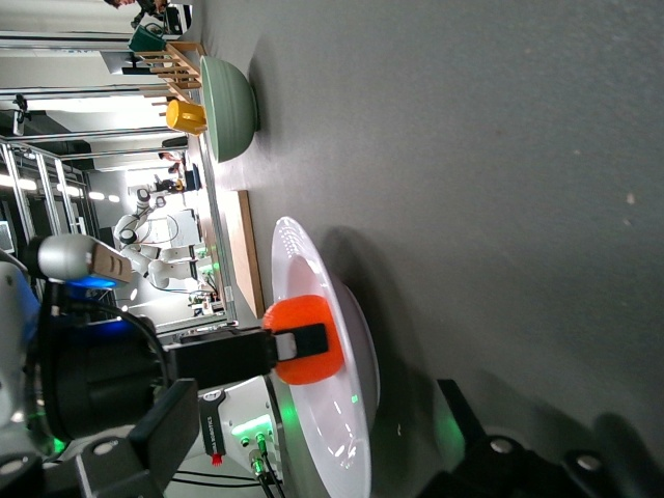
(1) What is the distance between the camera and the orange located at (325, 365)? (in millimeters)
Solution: 281 mm
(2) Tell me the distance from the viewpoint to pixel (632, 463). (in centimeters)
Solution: 11.0 cm
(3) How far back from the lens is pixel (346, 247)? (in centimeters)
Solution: 29.3 cm
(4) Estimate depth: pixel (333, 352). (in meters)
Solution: 0.280 m
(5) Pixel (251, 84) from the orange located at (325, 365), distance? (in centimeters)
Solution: 39.3 cm
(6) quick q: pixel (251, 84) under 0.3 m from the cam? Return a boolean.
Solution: false
